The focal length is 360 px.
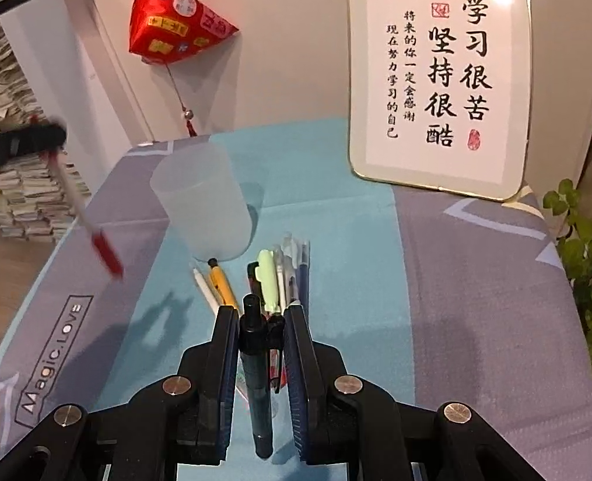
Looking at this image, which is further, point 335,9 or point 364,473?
point 335,9

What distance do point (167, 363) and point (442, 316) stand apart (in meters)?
0.227

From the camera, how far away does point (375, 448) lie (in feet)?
0.195

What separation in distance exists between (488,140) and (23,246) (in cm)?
180.4

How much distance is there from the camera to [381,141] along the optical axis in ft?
1.197

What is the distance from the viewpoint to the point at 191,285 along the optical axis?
334mm

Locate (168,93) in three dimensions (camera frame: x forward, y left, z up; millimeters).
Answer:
(717, 280, 327)

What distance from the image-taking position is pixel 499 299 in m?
0.261

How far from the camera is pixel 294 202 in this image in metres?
0.388

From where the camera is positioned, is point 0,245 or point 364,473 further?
point 0,245

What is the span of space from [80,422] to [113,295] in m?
0.317

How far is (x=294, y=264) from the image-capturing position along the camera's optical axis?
33.0 cm

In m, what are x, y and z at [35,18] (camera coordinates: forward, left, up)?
(0.509, 0.550, 0.479)

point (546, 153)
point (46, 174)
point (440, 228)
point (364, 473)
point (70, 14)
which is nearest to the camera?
point (364, 473)

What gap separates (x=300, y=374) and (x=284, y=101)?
0.693m

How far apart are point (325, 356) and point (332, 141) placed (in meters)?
0.397

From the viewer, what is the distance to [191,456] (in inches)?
2.56

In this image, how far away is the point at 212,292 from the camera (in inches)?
12.72

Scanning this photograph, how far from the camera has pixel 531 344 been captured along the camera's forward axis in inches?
8.92

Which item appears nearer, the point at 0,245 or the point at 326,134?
the point at 326,134

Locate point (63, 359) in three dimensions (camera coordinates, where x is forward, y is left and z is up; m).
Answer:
(0.290, 0.227, -0.123)

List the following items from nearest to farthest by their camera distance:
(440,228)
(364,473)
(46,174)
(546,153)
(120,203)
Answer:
(364,473) < (440,228) < (120,203) < (546,153) < (46,174)

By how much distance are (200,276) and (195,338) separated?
0.218ft
